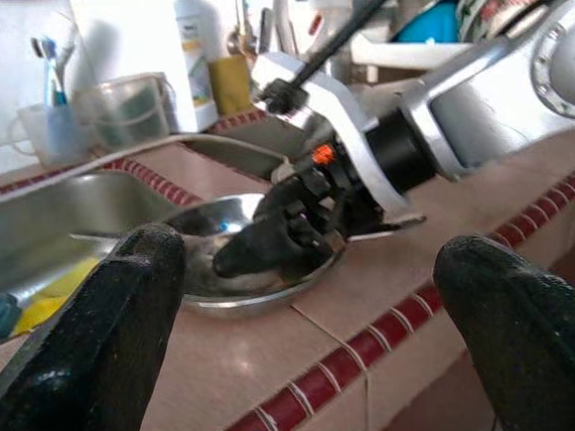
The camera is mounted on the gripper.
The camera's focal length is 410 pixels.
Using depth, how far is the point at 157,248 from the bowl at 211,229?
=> 9.6 in
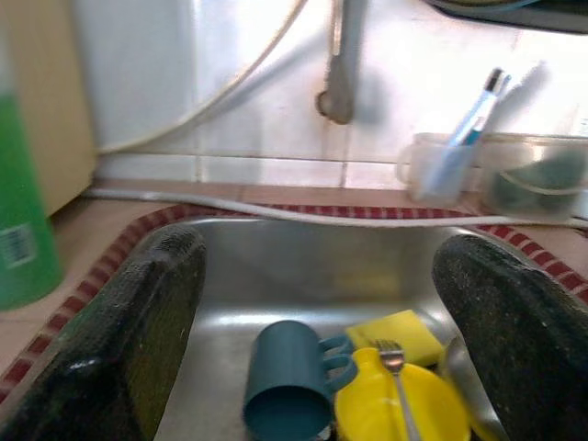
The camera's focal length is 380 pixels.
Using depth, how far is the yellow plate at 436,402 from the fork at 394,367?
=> 1.8 in
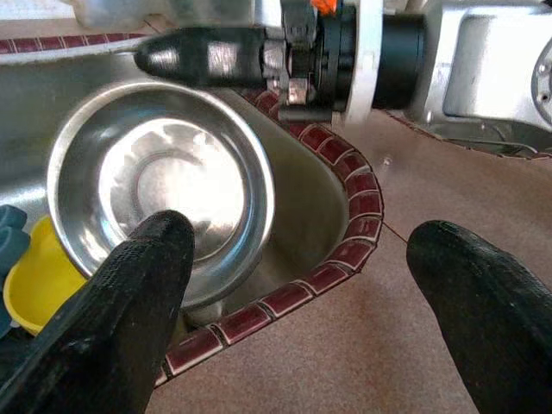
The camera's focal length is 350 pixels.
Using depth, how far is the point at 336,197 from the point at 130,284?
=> 6.7 in
